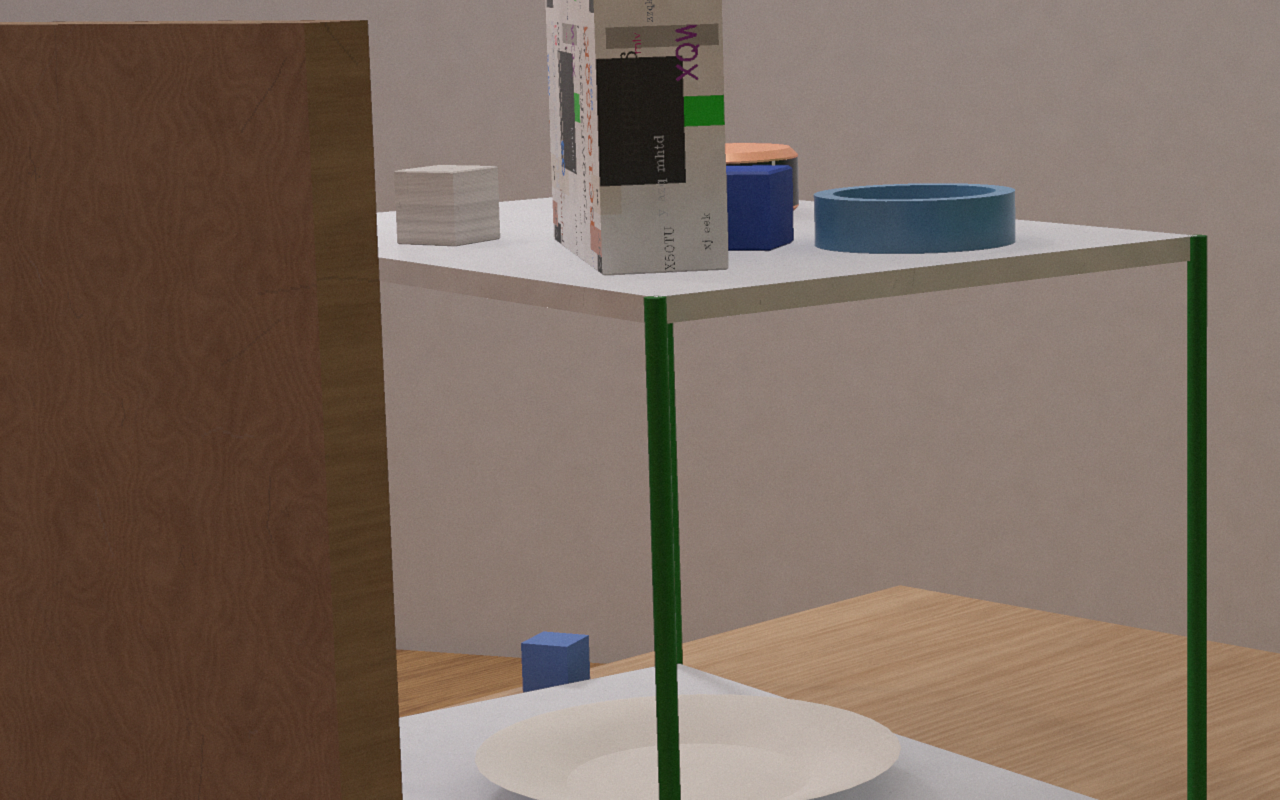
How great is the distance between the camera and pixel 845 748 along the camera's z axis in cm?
149.5

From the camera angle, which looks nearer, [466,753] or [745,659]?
[466,753]

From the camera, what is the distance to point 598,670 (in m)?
1.76

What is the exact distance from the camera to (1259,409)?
4.02 m

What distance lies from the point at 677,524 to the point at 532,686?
131mm

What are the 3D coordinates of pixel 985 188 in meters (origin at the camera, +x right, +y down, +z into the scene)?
(0.163, -0.100, 1.346)

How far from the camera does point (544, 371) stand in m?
4.42

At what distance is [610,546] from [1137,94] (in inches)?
42.35

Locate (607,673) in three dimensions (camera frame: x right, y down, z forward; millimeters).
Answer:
(-20, 168, 1757)

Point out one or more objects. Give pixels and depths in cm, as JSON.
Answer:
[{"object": "plate", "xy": [712, 750], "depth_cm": 152.6}]

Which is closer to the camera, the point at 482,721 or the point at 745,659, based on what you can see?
the point at 482,721

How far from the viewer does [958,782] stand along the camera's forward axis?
4.818ft

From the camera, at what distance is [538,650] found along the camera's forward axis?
1.71 meters

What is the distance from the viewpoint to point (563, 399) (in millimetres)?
4417

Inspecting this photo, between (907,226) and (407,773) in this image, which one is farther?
(407,773)

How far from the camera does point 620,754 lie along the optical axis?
60.00 inches

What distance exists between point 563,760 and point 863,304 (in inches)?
108.36

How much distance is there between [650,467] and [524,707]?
0.50 meters
